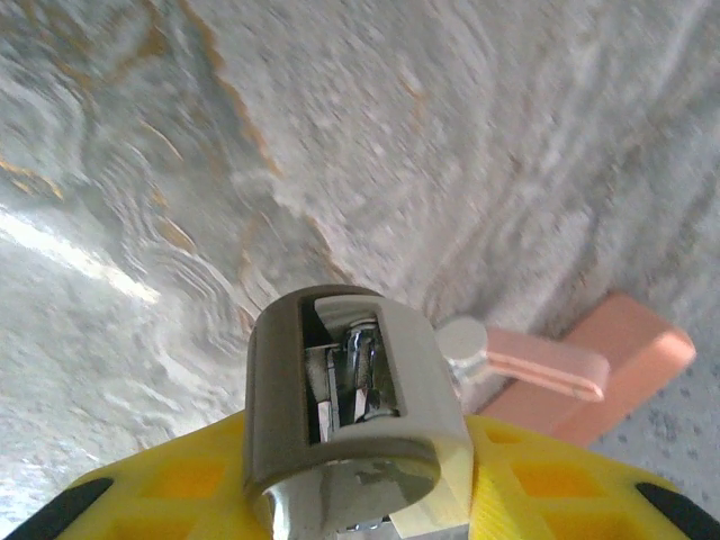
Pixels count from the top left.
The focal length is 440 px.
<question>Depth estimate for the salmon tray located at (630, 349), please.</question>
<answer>28.4 cm</answer>
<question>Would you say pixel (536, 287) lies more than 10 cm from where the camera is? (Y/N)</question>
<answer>Y</answer>
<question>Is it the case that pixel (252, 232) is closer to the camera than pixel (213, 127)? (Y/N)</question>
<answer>N</answer>
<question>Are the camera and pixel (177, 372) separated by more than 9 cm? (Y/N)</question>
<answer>Y</answer>
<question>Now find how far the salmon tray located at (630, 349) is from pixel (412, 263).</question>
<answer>18.6 cm</answer>
